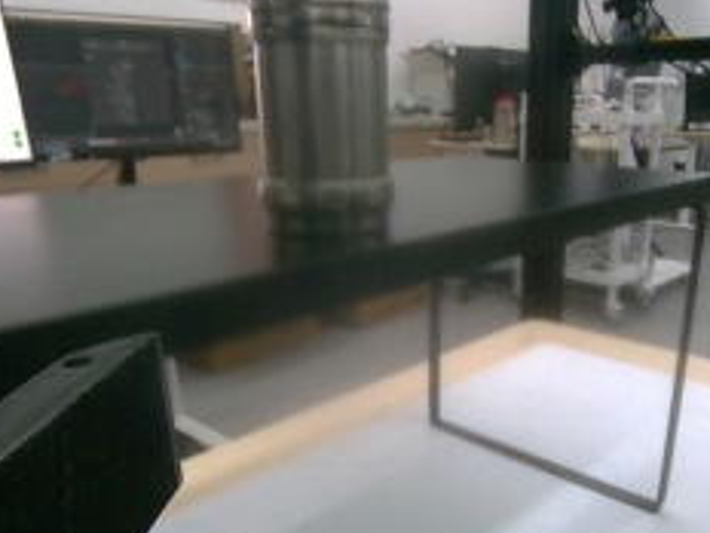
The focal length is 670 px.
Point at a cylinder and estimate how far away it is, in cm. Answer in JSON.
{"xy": [322, 105], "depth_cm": 19.0}
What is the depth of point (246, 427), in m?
2.05
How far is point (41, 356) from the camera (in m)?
0.13
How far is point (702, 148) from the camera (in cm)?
516.8
